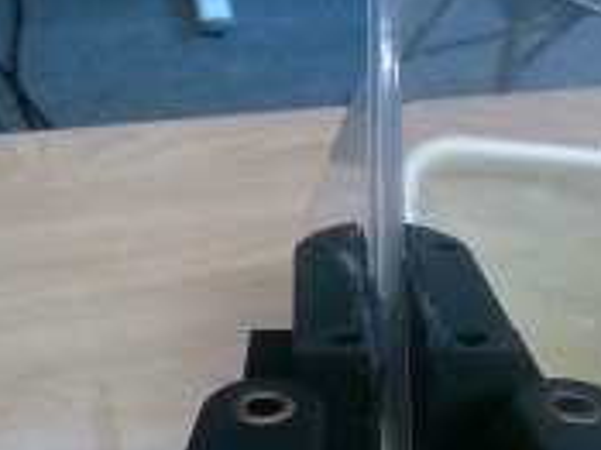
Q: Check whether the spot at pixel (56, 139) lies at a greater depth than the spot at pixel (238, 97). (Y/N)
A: N.
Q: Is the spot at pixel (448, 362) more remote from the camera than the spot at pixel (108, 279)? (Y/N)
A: N.
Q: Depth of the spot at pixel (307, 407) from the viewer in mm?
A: 73
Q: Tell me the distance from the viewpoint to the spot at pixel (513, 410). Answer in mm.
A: 73
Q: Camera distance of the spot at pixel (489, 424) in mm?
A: 78
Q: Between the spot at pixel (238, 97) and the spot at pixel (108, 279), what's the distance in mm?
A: 1118
